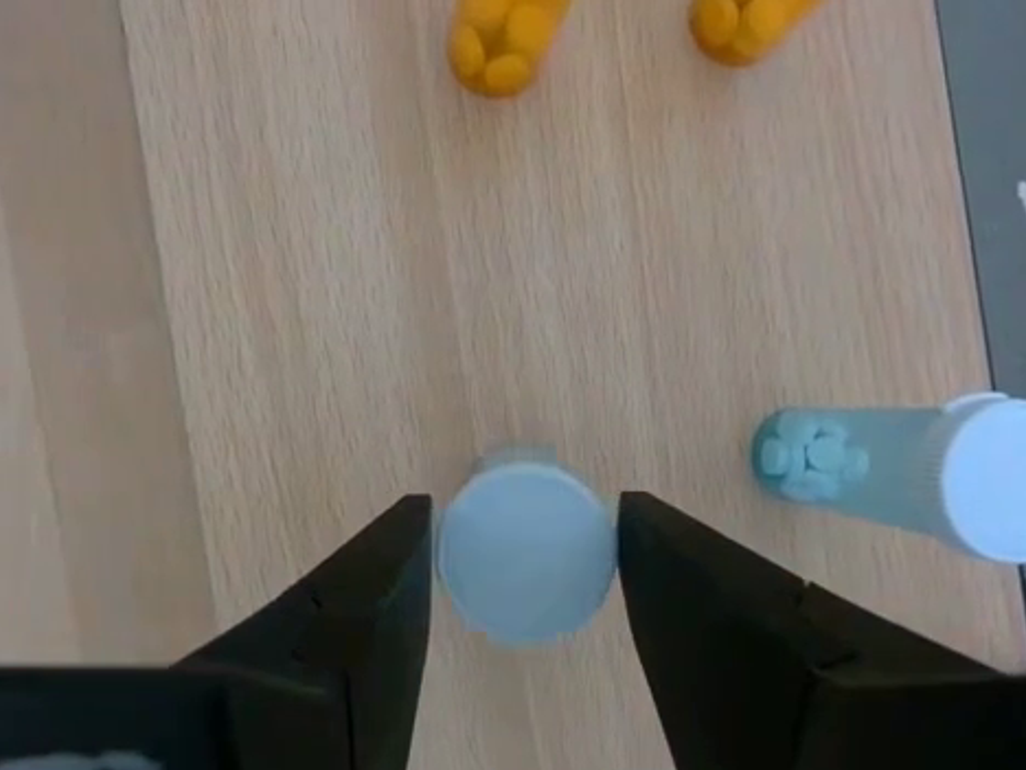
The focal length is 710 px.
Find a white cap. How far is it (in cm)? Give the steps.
Pixel: (1009, 470)
Edge pixels: (994, 558), (1021, 400)
Span in pixels = √((1021 - 994)² + (558 - 400)²) = 160 px
Physical span ≈ 2.6 cm
Depth = focal length × physical span / span in pixels = 710 × 2.6 / 160 = 11.5 cm
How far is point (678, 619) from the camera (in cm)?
8.3
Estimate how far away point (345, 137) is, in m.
0.163
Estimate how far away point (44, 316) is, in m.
0.199
